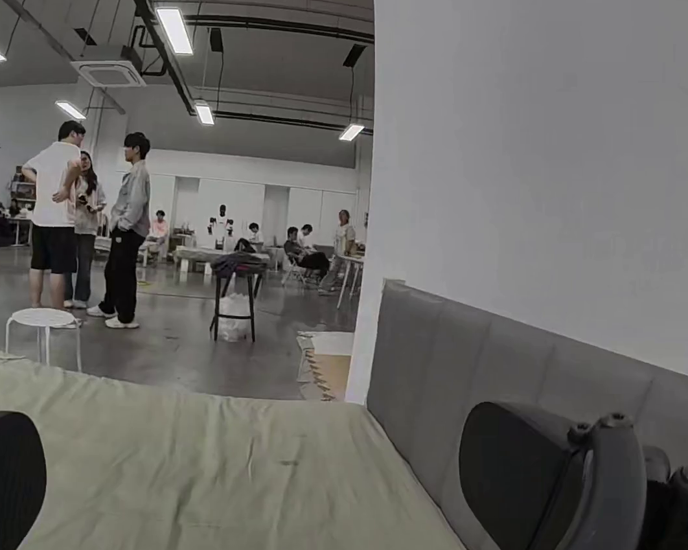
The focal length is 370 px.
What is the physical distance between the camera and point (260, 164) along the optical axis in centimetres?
861.9

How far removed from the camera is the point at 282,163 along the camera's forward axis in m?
8.753

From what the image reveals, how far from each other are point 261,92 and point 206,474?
10481 millimetres

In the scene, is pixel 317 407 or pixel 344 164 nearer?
pixel 317 407

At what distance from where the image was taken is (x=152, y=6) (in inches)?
136.82

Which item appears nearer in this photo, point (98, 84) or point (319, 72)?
point (98, 84)

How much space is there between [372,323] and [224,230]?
777.1 cm

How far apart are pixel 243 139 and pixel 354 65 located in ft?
11.084

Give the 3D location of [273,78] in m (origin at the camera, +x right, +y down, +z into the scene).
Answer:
(-1.682, -5.220, 8.736)

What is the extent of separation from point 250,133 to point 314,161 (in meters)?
1.769

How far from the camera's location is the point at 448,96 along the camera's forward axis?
90.4cm

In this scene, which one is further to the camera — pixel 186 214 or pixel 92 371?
pixel 186 214

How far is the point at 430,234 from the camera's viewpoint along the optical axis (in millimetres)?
1003

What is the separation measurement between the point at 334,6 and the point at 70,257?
6.278 m

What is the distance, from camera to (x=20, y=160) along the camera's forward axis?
6.753m

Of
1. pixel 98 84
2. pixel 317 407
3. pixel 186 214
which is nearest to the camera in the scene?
pixel 317 407

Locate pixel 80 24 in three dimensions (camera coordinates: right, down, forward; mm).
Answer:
(-5457, -5450, 5218)

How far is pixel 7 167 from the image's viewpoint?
662.8cm

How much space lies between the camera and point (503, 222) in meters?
0.681

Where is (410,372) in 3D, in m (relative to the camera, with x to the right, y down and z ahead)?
(0.161, 0.227, 0.856)

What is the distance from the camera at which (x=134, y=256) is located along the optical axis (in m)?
2.747

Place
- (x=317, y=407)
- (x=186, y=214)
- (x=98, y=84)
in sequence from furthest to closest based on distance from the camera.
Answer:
(x=186, y=214) → (x=98, y=84) → (x=317, y=407)

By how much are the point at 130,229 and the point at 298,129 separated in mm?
7089
